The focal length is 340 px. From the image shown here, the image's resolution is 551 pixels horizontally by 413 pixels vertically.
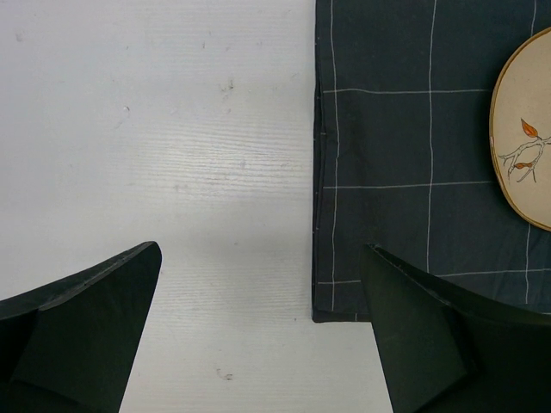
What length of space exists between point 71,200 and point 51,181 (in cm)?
2.5

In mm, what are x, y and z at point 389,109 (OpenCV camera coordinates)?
(109, -95, 311)

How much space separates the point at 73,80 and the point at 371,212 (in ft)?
0.974

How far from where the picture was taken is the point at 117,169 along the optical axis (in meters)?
0.306

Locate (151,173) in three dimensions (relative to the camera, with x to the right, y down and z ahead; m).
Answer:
(-0.110, -0.036, 0.308)

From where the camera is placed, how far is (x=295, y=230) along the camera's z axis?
1.044 ft

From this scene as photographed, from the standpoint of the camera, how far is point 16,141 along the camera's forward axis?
0.300m

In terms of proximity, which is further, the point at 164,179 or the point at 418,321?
the point at 164,179

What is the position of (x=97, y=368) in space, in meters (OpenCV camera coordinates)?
(-0.052, 0.046, 0.098)

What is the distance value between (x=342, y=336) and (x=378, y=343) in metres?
0.216

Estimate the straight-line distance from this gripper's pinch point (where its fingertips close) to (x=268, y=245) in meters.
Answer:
0.169

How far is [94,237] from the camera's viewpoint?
1.013 feet

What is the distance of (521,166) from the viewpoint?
0.315m

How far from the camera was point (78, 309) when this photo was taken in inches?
3.48

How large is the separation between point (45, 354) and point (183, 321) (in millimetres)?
255

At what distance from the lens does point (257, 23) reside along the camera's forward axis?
0.304 m

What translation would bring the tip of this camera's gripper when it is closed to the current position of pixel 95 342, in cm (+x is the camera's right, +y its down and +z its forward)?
(-4.6, 2.1, -5.3)

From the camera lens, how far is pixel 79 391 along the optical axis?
8.9cm

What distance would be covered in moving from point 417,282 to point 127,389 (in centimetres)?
32.3

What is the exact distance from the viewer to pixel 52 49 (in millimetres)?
297

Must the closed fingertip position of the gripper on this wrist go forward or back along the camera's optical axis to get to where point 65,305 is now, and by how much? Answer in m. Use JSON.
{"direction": "back", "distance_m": 0.067}

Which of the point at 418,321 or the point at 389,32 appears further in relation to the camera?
the point at 389,32

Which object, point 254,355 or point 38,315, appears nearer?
point 38,315

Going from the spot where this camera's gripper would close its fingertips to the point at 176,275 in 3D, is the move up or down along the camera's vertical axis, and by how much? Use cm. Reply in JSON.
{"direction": "down", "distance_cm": 4.3}

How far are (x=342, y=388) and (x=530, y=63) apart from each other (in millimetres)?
354
